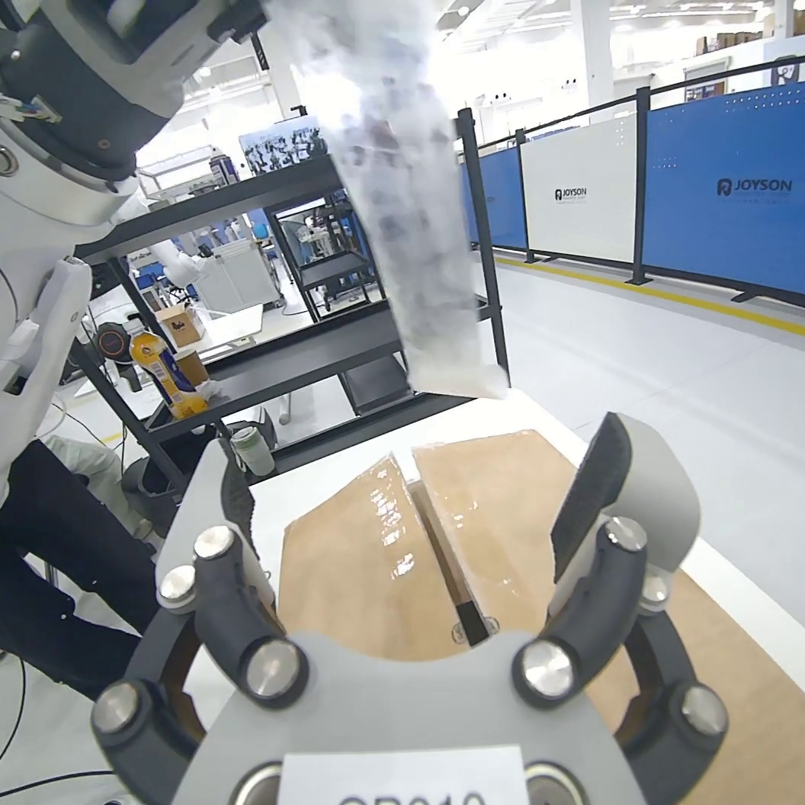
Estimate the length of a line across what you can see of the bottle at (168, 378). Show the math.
Actual size ≈ 17.8 cm
Opposite edges: (138, 334), (193, 415)
Size in pixels = √((193 - 138)² + (415 - 334)²) = 98 px
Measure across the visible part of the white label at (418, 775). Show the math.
Actual size ≈ 3.5 cm
Opposite edges: (281, 775), (524, 775)
Size in pixels = 524 - 281 = 243 px
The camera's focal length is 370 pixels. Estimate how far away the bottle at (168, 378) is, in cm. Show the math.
Distance from the camera = focal length × actual size / size in pixels = 370 × 17.8 / 98 = 67.2 cm
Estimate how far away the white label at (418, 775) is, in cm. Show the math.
Distance from the camera = focal length × actual size / size in pixels = 370 × 3.5 / 243 = 5.3 cm
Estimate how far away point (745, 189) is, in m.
1.719
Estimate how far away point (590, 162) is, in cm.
252.1
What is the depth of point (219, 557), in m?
0.081
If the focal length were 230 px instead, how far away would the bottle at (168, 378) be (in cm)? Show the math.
Distance from the camera = focal length × actual size / size in pixels = 230 × 17.8 / 98 = 41.8 cm
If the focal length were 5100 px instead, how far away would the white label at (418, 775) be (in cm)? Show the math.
Distance from the camera = focal length × actual size / size in pixels = 5100 × 3.5 / 243 = 73.5 cm
